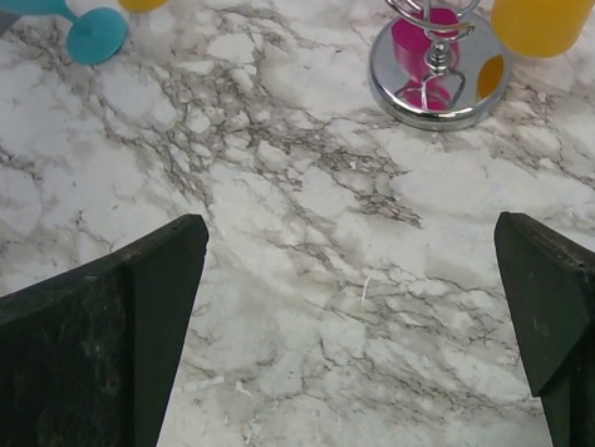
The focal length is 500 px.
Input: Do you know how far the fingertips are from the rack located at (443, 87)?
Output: 36.4 cm
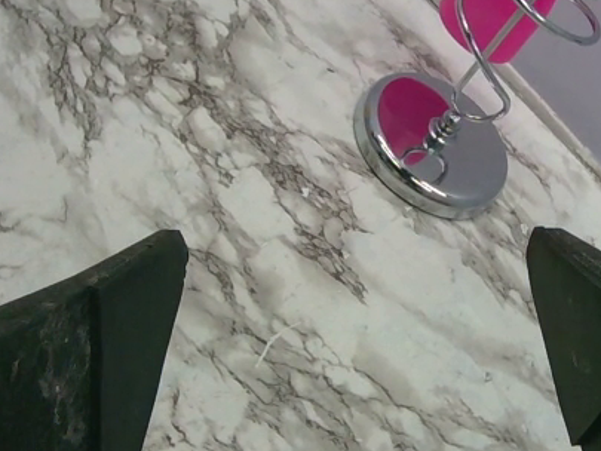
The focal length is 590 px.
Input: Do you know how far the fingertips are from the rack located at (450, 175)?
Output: 33.9 cm
